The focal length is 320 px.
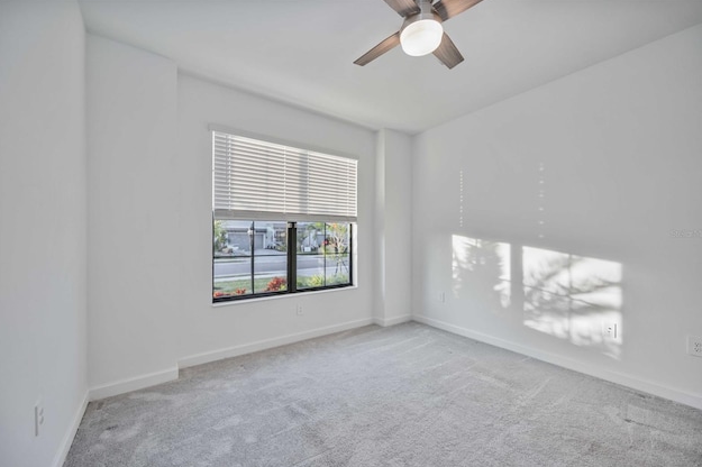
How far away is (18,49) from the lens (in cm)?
136

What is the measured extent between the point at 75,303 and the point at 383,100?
310 cm

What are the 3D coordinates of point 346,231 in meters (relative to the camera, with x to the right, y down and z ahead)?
(-0.06, -0.02, 4.30)

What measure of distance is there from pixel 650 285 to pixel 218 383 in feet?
11.5

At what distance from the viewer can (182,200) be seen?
9.72 feet

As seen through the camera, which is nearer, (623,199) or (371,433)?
(371,433)

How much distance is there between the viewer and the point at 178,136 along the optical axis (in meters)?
2.90

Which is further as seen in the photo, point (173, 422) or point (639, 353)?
point (639, 353)

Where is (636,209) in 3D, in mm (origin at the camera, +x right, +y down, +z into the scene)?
(2292, -195, 2590)

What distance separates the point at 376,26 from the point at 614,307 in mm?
2908

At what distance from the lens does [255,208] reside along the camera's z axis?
11.1 ft

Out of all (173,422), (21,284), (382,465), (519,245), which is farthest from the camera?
(519,245)

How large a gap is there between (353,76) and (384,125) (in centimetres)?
132

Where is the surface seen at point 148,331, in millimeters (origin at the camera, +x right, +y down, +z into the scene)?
(-1630, 791, 2607)

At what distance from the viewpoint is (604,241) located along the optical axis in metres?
2.75

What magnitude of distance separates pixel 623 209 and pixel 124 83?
162 inches

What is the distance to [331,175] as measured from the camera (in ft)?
13.2

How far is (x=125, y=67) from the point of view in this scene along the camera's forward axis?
8.25 ft

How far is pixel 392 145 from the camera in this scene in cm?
440

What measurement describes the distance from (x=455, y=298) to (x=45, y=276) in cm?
373

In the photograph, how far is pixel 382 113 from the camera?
379 centimetres

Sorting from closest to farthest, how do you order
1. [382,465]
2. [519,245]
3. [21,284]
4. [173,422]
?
[21,284] → [382,465] → [173,422] → [519,245]

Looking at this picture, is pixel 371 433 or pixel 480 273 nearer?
pixel 371 433
